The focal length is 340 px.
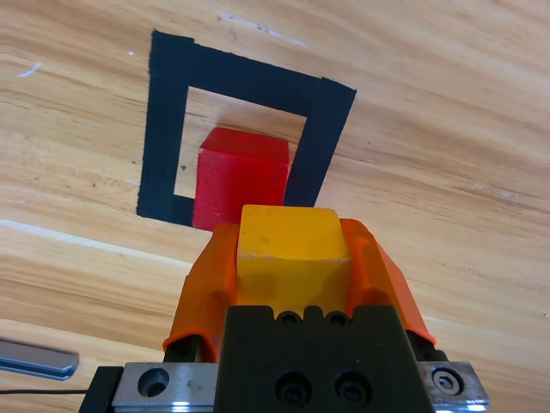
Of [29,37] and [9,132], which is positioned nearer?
[29,37]

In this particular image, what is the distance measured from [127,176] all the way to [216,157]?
77 mm

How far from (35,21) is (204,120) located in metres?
0.09

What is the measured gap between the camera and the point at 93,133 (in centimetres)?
18.2

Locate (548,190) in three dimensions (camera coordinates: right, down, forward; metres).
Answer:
(0.157, -0.013, 0.191)

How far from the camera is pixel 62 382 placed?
11.19 inches

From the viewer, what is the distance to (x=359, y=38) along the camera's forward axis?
157 millimetres

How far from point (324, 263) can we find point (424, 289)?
0.465ft

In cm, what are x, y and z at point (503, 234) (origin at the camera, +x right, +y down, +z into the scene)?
(14.1, 1.3, 20.6)

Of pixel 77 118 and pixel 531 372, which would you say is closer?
pixel 77 118

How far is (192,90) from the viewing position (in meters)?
0.17

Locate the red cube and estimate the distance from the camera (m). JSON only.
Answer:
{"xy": [238, 174], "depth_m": 0.148}

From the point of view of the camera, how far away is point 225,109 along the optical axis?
0.572 feet

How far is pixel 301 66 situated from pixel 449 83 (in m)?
0.07

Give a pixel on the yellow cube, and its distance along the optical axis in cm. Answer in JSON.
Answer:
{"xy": [293, 245], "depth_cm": 12.3}

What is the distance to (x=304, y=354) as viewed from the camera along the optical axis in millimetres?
71

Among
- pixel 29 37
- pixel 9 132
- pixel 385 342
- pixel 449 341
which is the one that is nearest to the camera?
pixel 385 342

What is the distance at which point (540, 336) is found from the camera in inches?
9.70

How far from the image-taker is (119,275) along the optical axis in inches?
8.97
